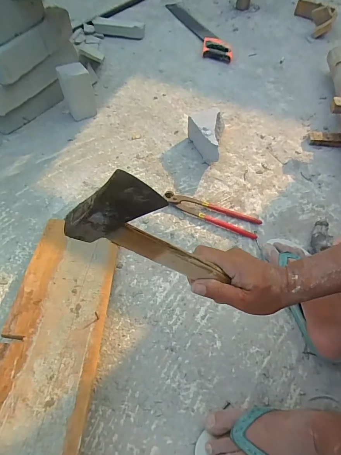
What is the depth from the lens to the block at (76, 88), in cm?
85.9
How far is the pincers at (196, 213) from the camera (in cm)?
72.1
